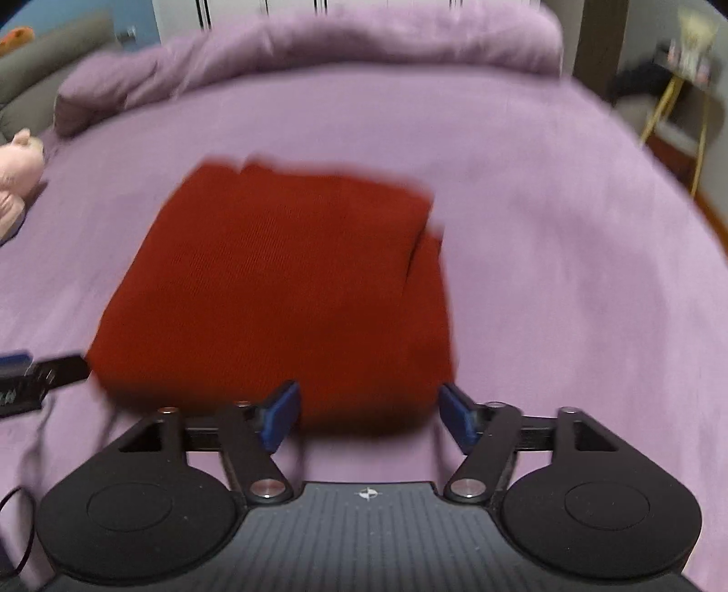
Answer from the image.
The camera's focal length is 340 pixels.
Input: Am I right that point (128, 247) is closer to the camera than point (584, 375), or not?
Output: no
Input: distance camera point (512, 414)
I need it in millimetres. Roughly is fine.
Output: I'd say 88 mm.
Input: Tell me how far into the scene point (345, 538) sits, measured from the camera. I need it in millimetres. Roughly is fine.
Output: I'd say 45 mm.
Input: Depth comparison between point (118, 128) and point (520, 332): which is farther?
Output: My answer is point (118, 128).
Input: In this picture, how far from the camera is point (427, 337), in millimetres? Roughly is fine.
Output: Maybe 156 mm.
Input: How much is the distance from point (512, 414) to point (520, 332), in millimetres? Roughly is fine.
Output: Approximately 128 mm.
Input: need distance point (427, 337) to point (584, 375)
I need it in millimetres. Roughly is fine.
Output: My estimate is 113 mm.
